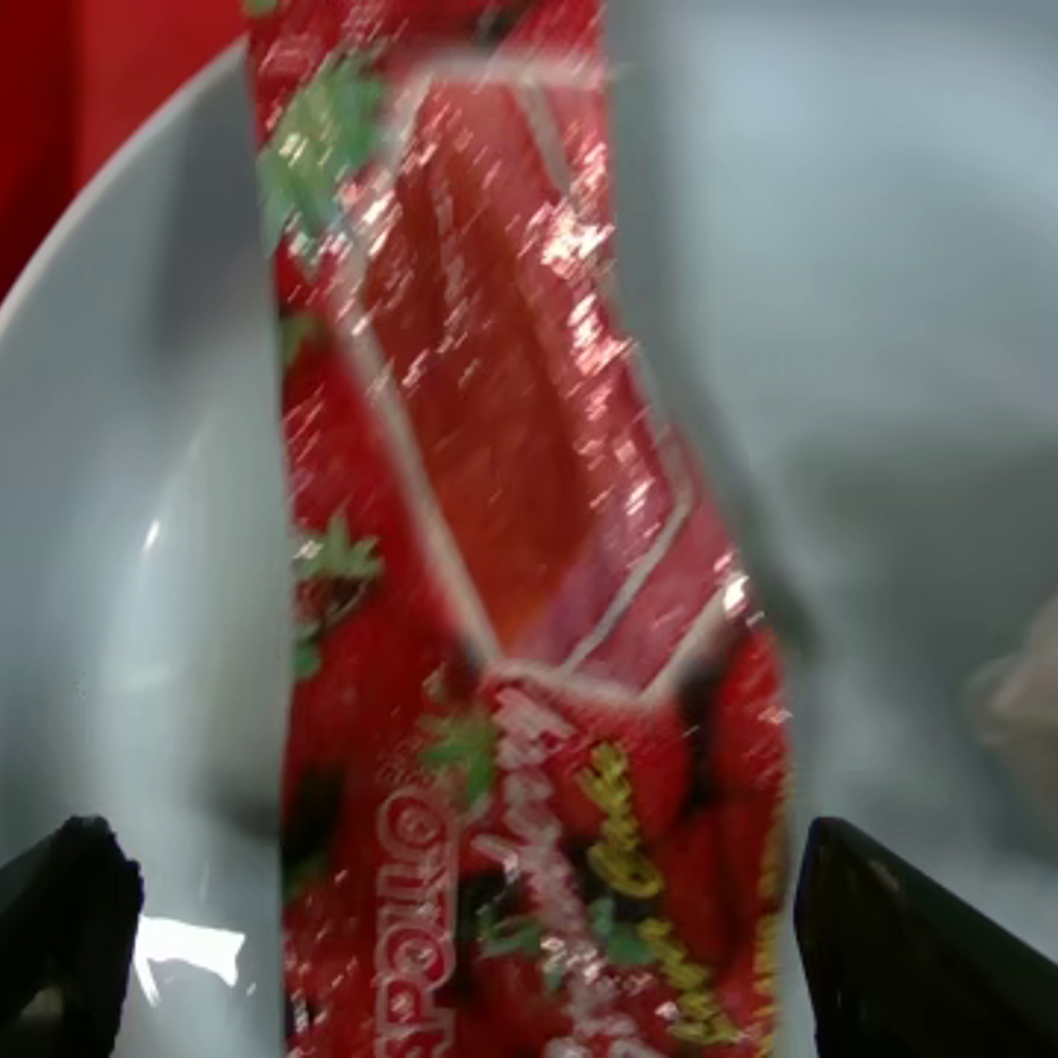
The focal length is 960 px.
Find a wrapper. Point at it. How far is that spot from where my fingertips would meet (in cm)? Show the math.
Where the fingertips would meet: at (460, 869), depth ≈ 9.5 cm
Wrapper: at (536, 759), depth ≈ 9.4 cm
Forward = object depth - fingertip depth = 9.4 - 9.5 = -0.1 cm
Right of the fingertips ≈ 0.8 cm
Down from the fingertips ≈ -1.1 cm
Total distance = √(forward² + right² + down²) = √((-0.1)² + 0.8² + (-1.1)²) = 1.4 cm
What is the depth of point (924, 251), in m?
0.106
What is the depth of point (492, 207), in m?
0.086
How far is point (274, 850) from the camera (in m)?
0.110
